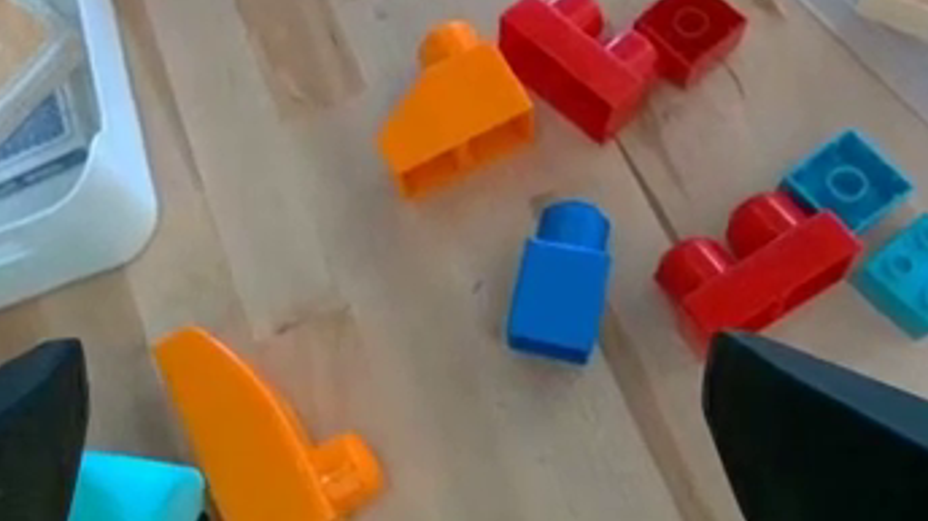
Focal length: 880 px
Would a small pan to the right move the red two-stud block at (737, 292) closer to the edge of the picture? Answer in JSON.
Answer: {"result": "no"}
If the picture loses rows of pixels from its top, does the red two-stud block at (737, 292) outlast the red studded plastic block at (697, 28)? Answer in JSON.
Answer: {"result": "yes"}
Seen from the camera, would moving leftward make the gripper's sideways miss of the red two-stud block at (737, 292) worse? Answer in JSON.
Answer: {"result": "yes"}
